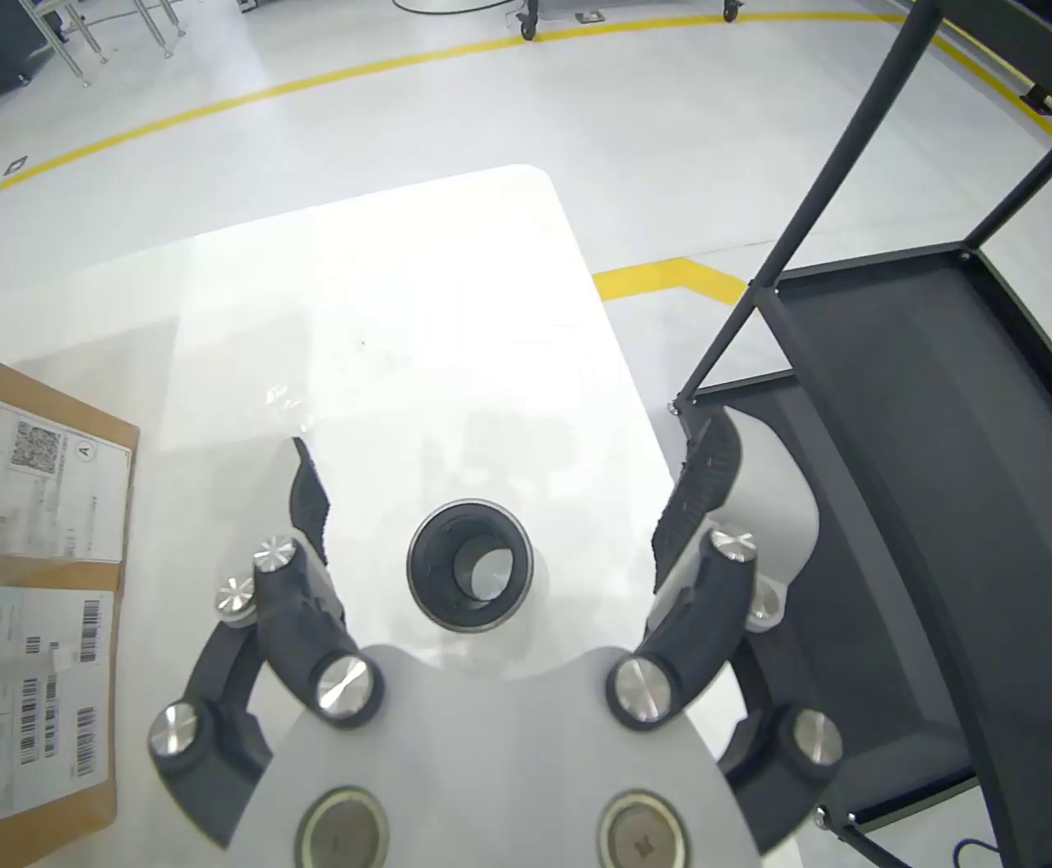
The real width of the black cylinder is roughly 49 mm.
The range from the camera to the black cylinder is 210 mm.
